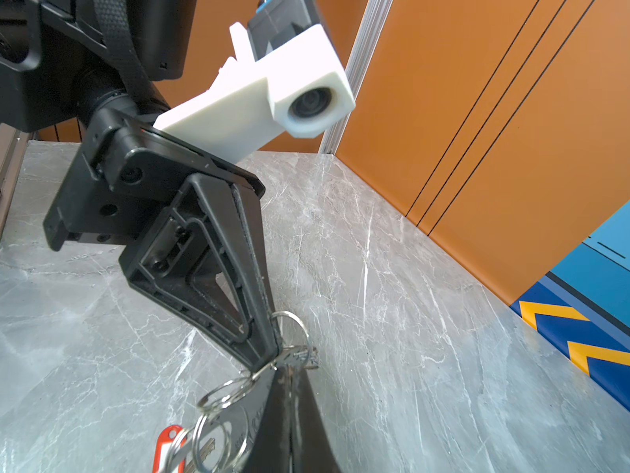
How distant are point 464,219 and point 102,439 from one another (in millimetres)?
667

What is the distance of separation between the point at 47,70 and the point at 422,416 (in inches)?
16.40

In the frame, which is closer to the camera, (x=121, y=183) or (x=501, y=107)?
(x=121, y=183)

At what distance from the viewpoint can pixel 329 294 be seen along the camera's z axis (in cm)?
39.3

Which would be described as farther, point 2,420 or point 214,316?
point 2,420

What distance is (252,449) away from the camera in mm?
62

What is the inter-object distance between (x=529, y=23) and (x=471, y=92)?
0.393 feet

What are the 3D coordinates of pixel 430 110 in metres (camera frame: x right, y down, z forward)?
(0.265, -0.276, 0.638)

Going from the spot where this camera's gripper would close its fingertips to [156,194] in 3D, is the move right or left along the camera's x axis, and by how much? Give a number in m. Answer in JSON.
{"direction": "left", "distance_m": 0.058}

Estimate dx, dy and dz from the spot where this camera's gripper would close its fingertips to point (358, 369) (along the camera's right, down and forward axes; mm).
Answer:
(59, 97, 226)

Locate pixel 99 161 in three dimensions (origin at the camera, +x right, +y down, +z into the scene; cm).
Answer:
(-8.5, -2.8, 9.6)

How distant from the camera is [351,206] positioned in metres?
0.621

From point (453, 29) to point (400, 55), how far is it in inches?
4.92

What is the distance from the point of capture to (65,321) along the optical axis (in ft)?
0.787

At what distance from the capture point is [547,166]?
49.9 centimetres

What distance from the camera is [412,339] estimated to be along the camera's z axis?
0.385 m

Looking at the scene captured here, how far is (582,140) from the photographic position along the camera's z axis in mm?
463

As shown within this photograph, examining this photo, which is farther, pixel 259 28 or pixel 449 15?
pixel 449 15

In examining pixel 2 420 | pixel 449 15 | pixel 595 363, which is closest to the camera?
pixel 2 420

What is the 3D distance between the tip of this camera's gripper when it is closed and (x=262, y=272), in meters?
0.044

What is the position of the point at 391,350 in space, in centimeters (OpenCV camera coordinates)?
(9.6, 13.7, 35.8)

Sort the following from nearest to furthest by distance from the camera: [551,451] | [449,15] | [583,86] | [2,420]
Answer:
[2,420] → [551,451] → [583,86] → [449,15]

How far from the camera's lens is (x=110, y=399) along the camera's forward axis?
0.697 feet

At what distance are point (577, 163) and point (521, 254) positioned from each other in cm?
16.4

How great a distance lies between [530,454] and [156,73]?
489 millimetres

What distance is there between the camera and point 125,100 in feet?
0.468

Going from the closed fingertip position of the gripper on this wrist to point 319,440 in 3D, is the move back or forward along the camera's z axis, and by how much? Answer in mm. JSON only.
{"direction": "back", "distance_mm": 31}
